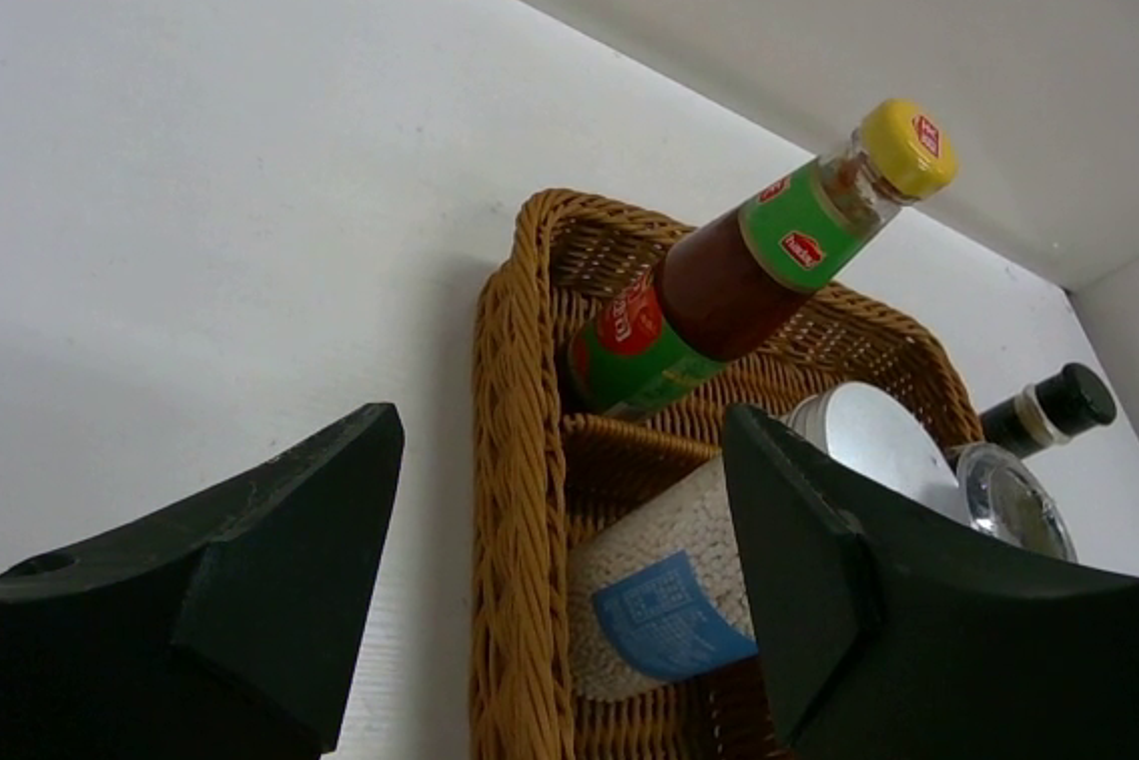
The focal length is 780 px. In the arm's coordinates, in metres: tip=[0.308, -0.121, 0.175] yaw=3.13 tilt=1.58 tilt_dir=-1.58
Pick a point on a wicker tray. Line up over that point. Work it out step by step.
Wicker tray: pixel (560, 474)
Spot straight below the gripper: (304, 654)
Error right in the picture ~ 0.059 m
Error up in the picture ~ 0.055 m
Picture right, in the arm's axes = (cos(yaw), sin(yaw)) = (cos(3.13), sin(3.13)) = (-1.000, 0.012)
Picture up, in the arm's axes = (-sin(yaw), cos(yaw)) = (-0.012, -1.000)
Move = error right * picture right + error up * picture up = 0.059 * (-1.000, 0.012) + 0.055 * (-0.012, -1.000) = (-0.060, -0.054) m
Target = tip + move = (0.308, -0.121) + (-0.060, -0.054) = (0.248, -0.175) m
Length of the move = sqrt((-0.060)**2 + (-0.054)**2) = 0.081 m
Lined up to begin with (within 0.02 m)? 0.081 >= 0.02, so no
